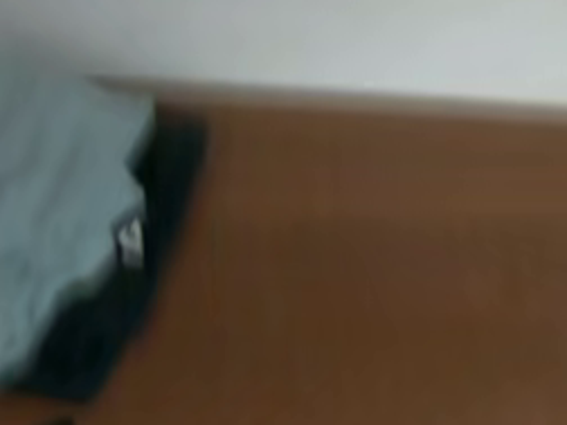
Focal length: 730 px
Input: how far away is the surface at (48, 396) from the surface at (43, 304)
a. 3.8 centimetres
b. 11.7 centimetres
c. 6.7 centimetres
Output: c. 6.7 centimetres
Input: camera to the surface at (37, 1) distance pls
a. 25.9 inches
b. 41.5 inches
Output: a. 25.9 inches
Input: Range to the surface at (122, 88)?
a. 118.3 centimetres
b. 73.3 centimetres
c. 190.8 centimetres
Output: b. 73.3 centimetres
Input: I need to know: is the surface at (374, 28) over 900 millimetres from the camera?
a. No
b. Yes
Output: a. No
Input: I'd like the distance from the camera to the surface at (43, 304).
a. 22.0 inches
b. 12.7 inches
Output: a. 22.0 inches
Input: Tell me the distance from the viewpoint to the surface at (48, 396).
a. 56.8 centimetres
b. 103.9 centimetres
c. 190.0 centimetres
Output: a. 56.8 centimetres
